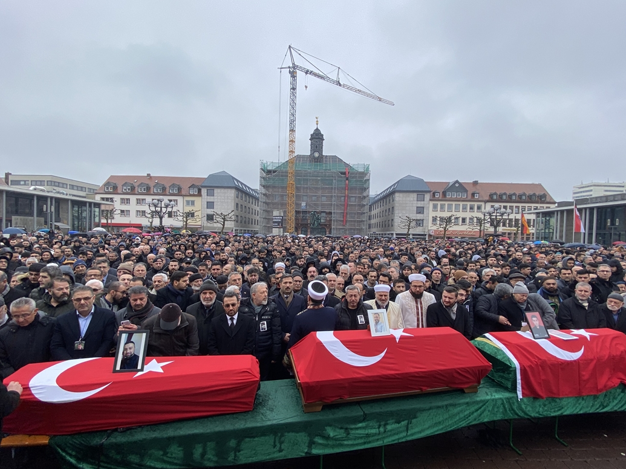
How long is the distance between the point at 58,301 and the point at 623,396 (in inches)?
310

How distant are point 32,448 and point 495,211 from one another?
55.4 meters

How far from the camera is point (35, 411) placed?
9.84 ft

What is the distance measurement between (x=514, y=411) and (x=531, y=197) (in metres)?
81.3

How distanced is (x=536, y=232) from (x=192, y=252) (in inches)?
2315

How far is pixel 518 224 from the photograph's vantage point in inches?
2262

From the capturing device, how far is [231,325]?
14.8ft

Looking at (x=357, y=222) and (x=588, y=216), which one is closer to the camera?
(x=588, y=216)

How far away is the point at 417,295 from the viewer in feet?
17.8

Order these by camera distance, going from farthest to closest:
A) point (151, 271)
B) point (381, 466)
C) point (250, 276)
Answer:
point (151, 271), point (250, 276), point (381, 466)

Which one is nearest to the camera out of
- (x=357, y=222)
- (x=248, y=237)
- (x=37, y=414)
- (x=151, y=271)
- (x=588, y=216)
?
(x=37, y=414)

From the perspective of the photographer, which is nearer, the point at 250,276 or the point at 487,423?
the point at 487,423

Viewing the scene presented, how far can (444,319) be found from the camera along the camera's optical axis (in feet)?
16.5

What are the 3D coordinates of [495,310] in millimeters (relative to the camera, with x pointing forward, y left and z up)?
(5651, -3089, -1296)

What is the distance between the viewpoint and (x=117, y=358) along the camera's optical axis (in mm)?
3276

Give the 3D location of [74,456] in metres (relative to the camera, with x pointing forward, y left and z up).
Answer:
(3.06, 2.17, -2.02)

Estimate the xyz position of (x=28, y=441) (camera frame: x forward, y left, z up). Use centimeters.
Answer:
(299, 252, -184)

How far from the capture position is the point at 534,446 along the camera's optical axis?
13.6 ft

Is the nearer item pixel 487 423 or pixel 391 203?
pixel 487 423

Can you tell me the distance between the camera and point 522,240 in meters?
62.4

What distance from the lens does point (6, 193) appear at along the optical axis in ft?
135

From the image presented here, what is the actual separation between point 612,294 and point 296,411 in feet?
18.1

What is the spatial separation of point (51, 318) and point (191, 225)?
217 ft
